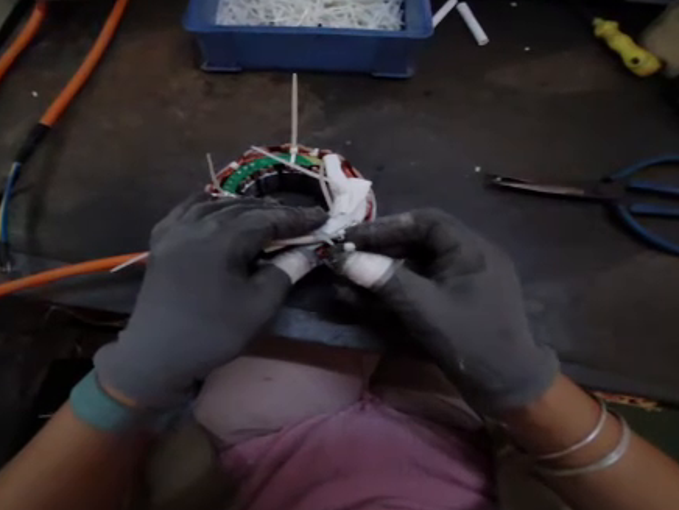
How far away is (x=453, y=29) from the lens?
0.441 metres

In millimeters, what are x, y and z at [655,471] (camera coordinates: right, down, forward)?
(162, 147, 284)

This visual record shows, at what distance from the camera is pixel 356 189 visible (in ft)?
1.049

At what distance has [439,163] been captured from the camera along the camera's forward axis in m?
0.397

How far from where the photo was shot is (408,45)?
15.52 inches

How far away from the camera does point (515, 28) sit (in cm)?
44.8

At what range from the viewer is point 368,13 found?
42.1cm

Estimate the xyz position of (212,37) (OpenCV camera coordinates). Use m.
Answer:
(-0.103, -0.233, 0.368)

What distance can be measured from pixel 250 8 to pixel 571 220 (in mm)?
366

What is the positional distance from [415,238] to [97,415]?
0.642ft

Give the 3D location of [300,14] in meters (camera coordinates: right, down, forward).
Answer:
(-0.034, -0.279, 0.402)

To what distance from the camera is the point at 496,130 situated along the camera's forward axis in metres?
0.411

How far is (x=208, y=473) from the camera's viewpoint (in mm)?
373

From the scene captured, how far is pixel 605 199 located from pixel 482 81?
170mm

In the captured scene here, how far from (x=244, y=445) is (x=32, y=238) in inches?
10.80

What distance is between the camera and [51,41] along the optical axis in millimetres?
414

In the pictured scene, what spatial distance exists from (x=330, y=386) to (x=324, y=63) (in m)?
0.381
